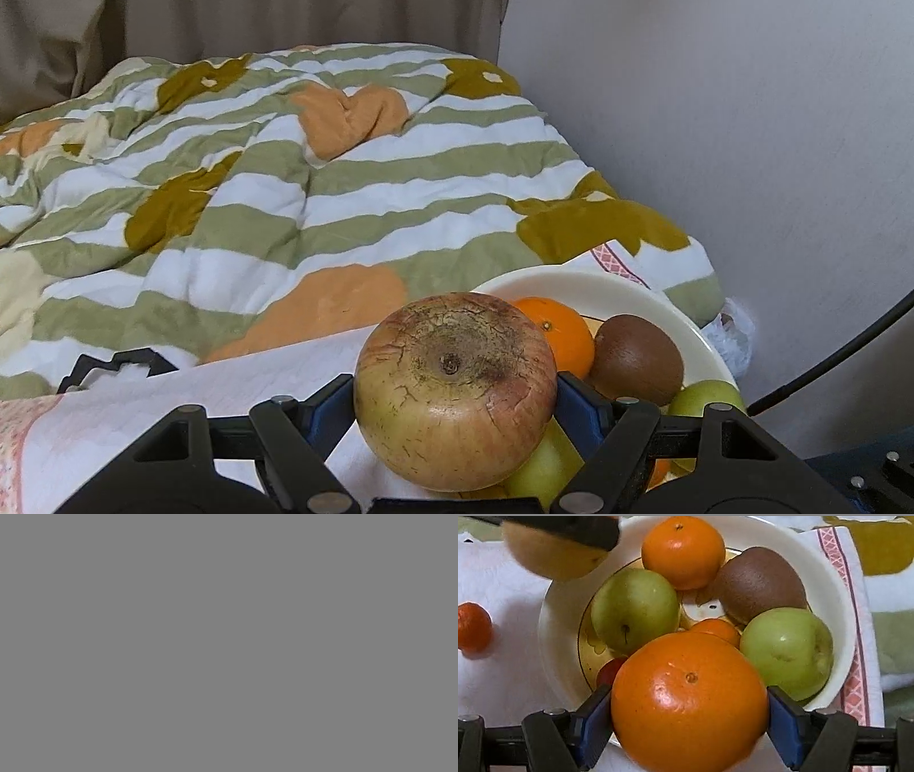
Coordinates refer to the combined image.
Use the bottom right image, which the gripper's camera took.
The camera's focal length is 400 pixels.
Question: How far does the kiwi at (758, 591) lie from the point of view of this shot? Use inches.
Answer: About 9.7 in

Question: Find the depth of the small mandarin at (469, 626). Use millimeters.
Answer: About 254 mm

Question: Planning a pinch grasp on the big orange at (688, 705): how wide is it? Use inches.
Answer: About 1.9 in

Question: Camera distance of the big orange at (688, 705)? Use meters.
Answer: About 0.112 m

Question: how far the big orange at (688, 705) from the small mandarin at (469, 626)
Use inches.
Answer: About 8.4 in

